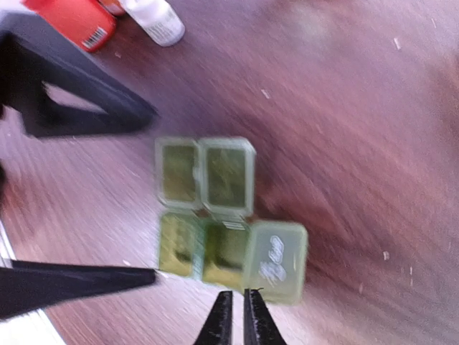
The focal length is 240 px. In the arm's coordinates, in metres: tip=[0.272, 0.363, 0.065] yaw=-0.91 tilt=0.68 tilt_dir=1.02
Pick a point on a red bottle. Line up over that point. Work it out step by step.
Red bottle: at (72, 21)
Spot straight below the gripper: (260, 276)
Error right in the image ≈ -0.162 m
Error up in the image ≈ 0.220 m
Image right, in the arm's axes = (cos(yaw), sin(yaw)) = (cos(-0.91), sin(-0.91)) = (0.614, -0.790)
Image up, in the arm's axes = (-sin(yaw), cos(yaw)) = (0.790, 0.614)
Move = error right × image right + error up × image up = -0.162 × (0.614, -0.790) + 0.220 × (0.790, 0.614) = (0.074, 0.263) m
Target = tip + move = (0.272, 0.363) + (0.074, 0.263) = (0.346, 0.626) m
Length of the move = √(0.074² + 0.263²) = 0.273 m
Lined up already (within 0.02 m)? 0.273 ≥ 0.02, so no
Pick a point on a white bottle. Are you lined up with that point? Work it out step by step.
White bottle: at (158, 21)
Spot straight below the gripper: (260, 276)
Error right in the image ≈ -0.065 m
Error up in the image ≈ 0.186 m
Image right, in the arm's axes = (cos(yaw), sin(yaw)) = (cos(-0.91), sin(-0.91)) = (0.614, -0.790)
Image up, in the arm's axes = (-sin(yaw), cos(yaw)) = (0.790, 0.614)
Move = error right × image right + error up × image up = -0.065 × (0.614, -0.790) + 0.186 × (0.790, 0.614) = (0.107, 0.166) m
Target = tip + move = (0.272, 0.363) + (0.107, 0.166) = (0.379, 0.529) m
Length of the move = √(0.107² + 0.166²) = 0.197 m
Lined up (within 0.02 m)? 0.197 ≥ 0.02, so no
